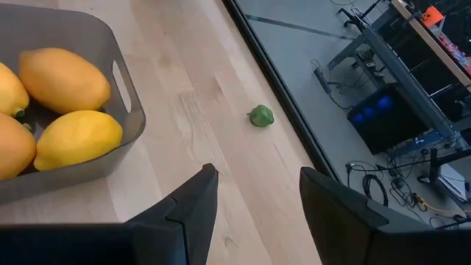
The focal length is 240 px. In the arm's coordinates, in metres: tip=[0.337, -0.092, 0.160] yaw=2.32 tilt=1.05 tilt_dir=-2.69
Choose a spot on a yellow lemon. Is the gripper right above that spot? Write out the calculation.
Yellow lemon: at (82, 135)
Spot straight below the gripper: (170, 242)
Gap right in the image ≈ -0.096 m
Gap up in the image ≈ 0.061 m
Image right, in the arm's axes = (cos(yaw), sin(yaw)) = (cos(2.32), sin(2.32)) = (-0.681, 0.732)
Image up, in the arm's axes = (-sin(yaw), cos(yaw)) = (-0.732, -0.681)
Move = gap right · image right + gap up · image up = -0.096 · (-0.681, 0.732) + 0.061 · (-0.732, -0.681) = (0.021, -0.112) m
Target = tip + move = (0.337, -0.092) + (0.021, -0.112) = (0.358, -0.204) m
Length of the move = √(0.021² + (-0.112)²) = 0.114 m
Lined up (within 0.02 m)? 0.114 ≥ 0.02, so no
